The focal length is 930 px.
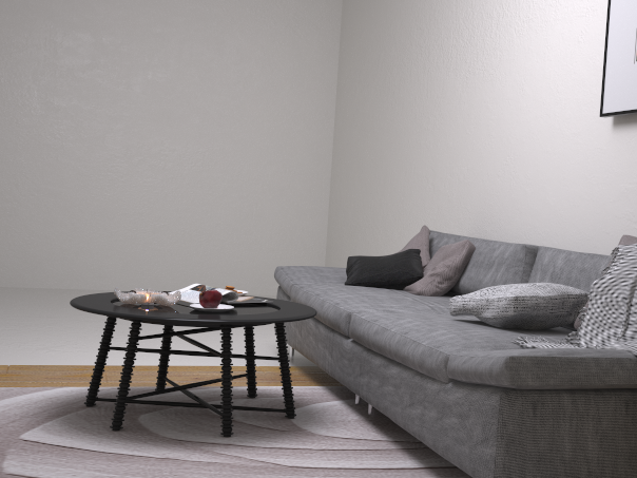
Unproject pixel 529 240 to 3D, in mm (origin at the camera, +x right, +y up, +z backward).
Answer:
(1111, -6, -4835)

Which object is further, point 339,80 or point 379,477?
point 339,80

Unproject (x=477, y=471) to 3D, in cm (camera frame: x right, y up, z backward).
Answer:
(45, -66, -263)

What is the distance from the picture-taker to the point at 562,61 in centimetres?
459

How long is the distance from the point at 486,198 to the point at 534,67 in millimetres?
864

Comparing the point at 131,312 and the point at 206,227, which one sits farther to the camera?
the point at 206,227

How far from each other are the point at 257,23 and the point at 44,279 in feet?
9.53

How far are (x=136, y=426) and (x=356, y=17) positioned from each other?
18.0 feet

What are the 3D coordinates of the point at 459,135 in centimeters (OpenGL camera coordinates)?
(89, 65, -584)

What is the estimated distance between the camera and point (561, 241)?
177 inches

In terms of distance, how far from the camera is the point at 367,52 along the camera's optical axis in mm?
7872

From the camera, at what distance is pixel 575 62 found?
447 cm

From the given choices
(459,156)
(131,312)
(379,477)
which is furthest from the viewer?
(459,156)

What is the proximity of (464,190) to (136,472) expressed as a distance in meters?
3.28

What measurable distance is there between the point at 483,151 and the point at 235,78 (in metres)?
3.63

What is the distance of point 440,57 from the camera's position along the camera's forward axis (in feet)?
20.4

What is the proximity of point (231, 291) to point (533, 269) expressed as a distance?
134 cm

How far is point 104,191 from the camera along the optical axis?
8.31 meters

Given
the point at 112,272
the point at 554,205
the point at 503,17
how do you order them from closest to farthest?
the point at 554,205
the point at 503,17
the point at 112,272

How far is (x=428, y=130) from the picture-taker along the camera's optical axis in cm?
637

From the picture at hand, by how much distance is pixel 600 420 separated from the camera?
8.55 ft

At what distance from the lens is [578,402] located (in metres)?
2.59

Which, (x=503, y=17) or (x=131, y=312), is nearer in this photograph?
(x=131, y=312)
